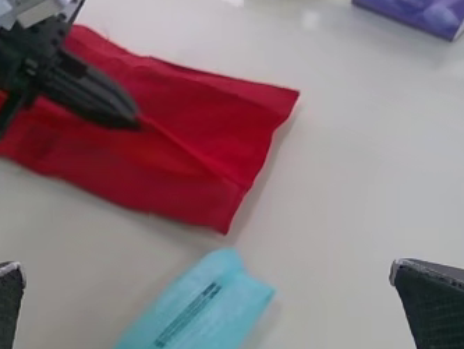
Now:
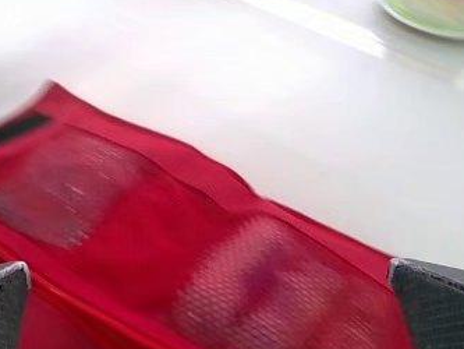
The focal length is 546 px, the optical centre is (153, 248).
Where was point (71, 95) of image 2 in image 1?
out of view
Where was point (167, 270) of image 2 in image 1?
[104, 170]
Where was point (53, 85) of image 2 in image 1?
out of view
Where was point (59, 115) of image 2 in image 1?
out of view
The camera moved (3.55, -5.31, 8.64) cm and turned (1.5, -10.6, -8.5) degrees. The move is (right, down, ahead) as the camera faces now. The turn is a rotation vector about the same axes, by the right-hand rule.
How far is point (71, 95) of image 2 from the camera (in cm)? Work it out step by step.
In image 1: out of view, so can't triangulate
Depth by eye ≈ 39.1 cm
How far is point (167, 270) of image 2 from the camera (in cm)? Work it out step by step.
In image 1: (104, 170)
Lens distortion: small
Corrected for the turn = (104, 170) rotated by (-1.5, 10.6, 8.5) degrees = (216, 185)
Shift in y = 185 - 270 = -85 px
Pixels from centre = 185 - 248 = -63 px
Depth = (focal length * move down - pixels from centre * move ahead) / shift = (546 * (-5.31) - (-63) * 8.64) / (-85) = (-2899.26 - (-544.32)) / (-85) = -2354.94 / (-85) = 27.7 cm
